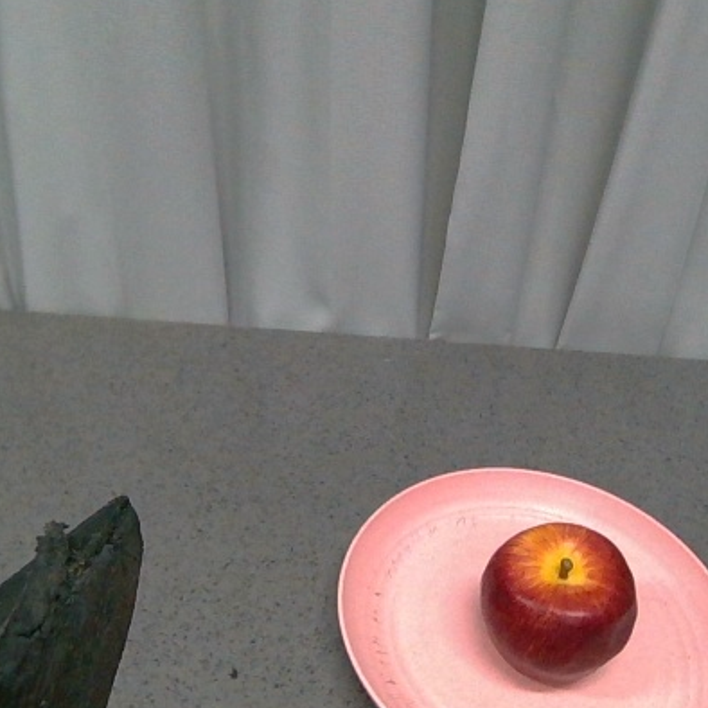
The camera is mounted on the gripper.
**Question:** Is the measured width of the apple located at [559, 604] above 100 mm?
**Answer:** No.

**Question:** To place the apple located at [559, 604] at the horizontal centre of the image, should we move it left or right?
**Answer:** Left.

